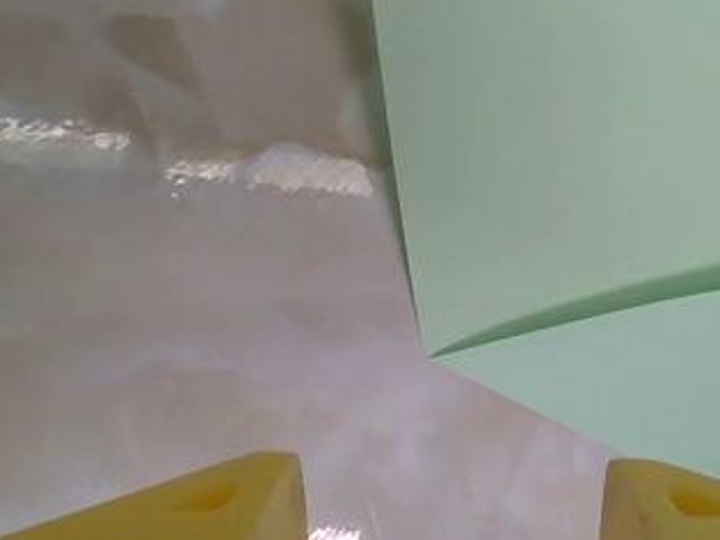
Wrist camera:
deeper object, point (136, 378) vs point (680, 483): Point (136, 378)
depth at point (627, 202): 14.4 cm
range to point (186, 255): 13.1 cm
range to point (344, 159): 14.0 cm
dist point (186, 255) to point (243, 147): 1.7 cm
